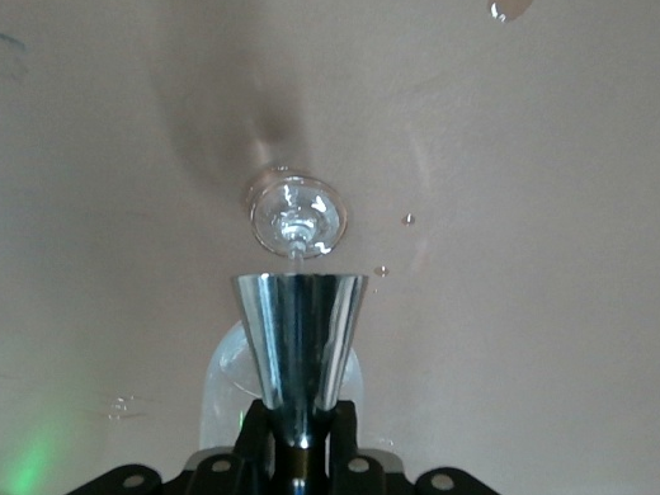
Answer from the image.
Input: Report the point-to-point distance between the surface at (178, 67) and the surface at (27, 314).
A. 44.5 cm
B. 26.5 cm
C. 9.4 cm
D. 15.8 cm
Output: B. 26.5 cm
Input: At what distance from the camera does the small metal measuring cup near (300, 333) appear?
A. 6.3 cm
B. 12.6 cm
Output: B. 12.6 cm
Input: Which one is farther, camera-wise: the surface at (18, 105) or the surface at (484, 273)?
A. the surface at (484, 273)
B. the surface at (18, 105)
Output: A. the surface at (484, 273)
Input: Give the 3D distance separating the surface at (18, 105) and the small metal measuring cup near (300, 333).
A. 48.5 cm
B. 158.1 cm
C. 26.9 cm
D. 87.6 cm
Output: C. 26.9 cm
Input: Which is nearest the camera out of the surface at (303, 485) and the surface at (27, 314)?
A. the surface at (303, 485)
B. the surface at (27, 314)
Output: A. the surface at (303, 485)
